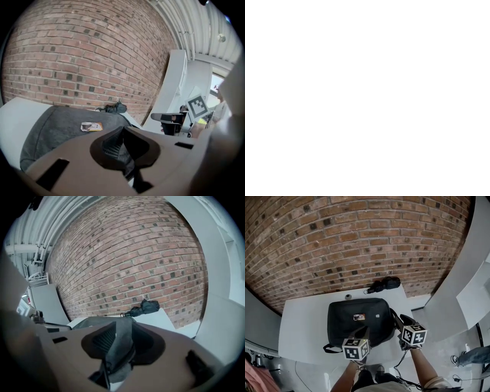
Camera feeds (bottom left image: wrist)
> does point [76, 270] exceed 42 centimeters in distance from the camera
yes
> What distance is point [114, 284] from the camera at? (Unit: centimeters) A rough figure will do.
approx. 51 centimeters
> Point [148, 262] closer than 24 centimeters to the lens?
no
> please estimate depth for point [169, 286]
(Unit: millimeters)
approx. 402 millimeters
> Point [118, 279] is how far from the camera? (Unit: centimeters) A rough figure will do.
approx. 49 centimeters
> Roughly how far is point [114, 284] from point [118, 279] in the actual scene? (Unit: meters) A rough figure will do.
approx. 0.06 meters
